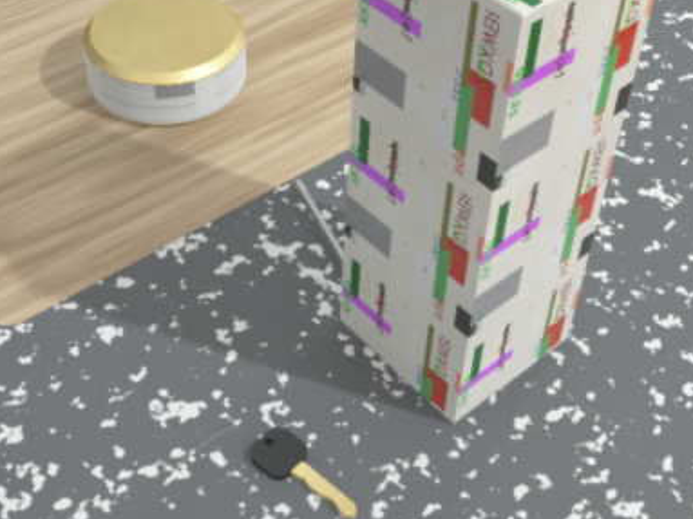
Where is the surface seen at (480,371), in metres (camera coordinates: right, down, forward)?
(0.054, 0.045, 0.480)

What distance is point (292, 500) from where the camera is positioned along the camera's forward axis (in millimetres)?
467

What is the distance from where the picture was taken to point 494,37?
1.176 feet

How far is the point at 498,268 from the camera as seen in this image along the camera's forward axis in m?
0.43

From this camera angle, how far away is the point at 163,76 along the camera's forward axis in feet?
1.94

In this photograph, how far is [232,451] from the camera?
0.48 m

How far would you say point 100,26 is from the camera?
2.021 feet

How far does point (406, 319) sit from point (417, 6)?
14.8 centimetres

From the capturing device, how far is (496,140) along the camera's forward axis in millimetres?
382

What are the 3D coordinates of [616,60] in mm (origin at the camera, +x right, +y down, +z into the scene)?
(94, -69, 403)

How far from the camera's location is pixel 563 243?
0.46 meters

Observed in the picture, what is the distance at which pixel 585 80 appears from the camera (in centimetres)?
39.6

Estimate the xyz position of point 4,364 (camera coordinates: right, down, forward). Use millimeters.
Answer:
(-144, 44, 507)
